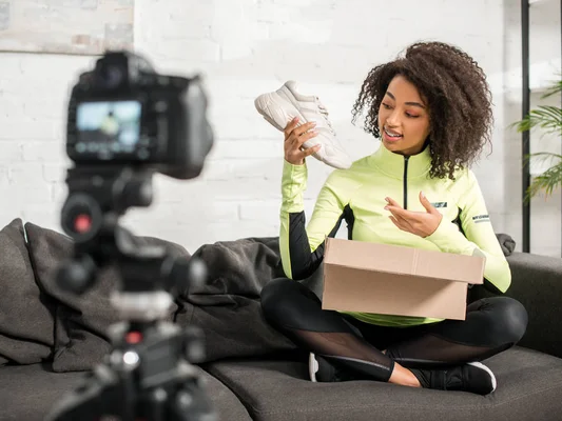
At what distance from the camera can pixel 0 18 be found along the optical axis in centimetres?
235

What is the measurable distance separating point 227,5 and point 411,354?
1.50 metres

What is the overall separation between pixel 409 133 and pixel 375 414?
2.44 ft

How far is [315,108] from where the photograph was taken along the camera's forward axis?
6.32ft

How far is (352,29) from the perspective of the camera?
2858 mm

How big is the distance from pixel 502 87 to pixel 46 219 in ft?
6.51

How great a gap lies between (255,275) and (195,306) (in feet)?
0.70

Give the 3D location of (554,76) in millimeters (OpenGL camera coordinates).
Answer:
(1214, 598, -3191)

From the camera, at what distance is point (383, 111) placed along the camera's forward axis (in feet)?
6.43

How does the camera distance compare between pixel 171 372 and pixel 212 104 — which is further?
pixel 212 104

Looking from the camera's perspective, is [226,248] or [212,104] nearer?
[226,248]

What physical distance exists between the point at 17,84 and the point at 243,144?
2.70ft

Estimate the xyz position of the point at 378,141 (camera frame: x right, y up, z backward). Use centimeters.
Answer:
(40, 28, -295)

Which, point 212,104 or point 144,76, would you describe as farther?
point 212,104

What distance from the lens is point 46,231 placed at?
2048 mm

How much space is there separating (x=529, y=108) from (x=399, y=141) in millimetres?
1514

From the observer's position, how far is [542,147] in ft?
10.7

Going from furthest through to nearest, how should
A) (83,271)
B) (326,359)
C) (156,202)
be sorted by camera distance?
(156,202), (326,359), (83,271)

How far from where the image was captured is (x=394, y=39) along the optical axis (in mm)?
2915

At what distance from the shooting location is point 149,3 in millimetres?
2560

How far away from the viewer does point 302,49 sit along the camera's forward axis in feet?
9.14

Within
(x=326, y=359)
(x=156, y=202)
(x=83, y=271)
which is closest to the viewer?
(x=83, y=271)

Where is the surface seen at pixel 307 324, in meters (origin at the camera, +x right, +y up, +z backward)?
(0.07, -0.29, -1.83)
